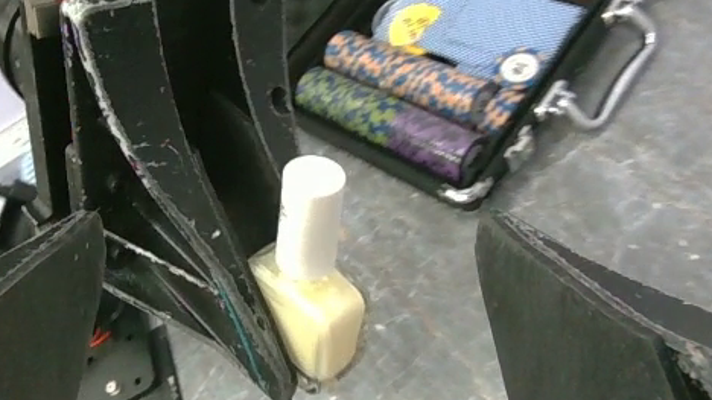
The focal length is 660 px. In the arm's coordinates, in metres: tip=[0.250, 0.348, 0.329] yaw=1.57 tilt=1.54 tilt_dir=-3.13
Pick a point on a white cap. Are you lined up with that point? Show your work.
White cap: at (312, 172)
Where the gripper would land if it went straight down: (339, 279)
Error right in the image ≈ 0.003 m
Error up in the image ≈ 0.016 m
Image right, in the arm's axes = (cos(yaw), sin(yaw)) = (cos(1.57), sin(1.57)) = (0.001, 1.000)
Image up, in the arm's axes = (-sin(yaw), cos(yaw)) = (-1.000, 0.001)
Move = error right * image right + error up * image up = 0.003 * (0.001, 1.000) + 0.016 * (-1.000, 0.001) = (-0.016, 0.003) m
Target = tip + move = (0.250, 0.348) + (-0.016, 0.003) = (0.234, 0.351) m
Length of the move = sqrt((-0.016)^2 + 0.003^2) = 0.016 m
Lined up (within 0.02 m)? 0.016 < 0.02, so yes
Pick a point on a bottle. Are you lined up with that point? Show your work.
Bottle: at (312, 297)
Where the gripper would land if it went straight down: (339, 279)
Error right in the image ≈ -0.008 m
Error up in the image ≈ -0.003 m
Image right, in the arm's axes = (cos(yaw), sin(yaw)) = (cos(1.57), sin(1.57)) = (0.001, 1.000)
Image up, in the arm's axes = (-sin(yaw), cos(yaw)) = (-1.000, 0.001)
Move = error right * image right + error up * image up = -0.008 * (0.001, 1.000) + (-0.003) * (-1.000, 0.001) = (0.003, -0.008) m
Target = tip + move = (0.250, 0.348) + (0.003, -0.008) = (0.253, 0.340) m
Length of the move = sqrt(0.003^2 + (-0.008)^2) = 0.009 m
Lined up (within 0.02 m)? 0.009 < 0.02, so yes
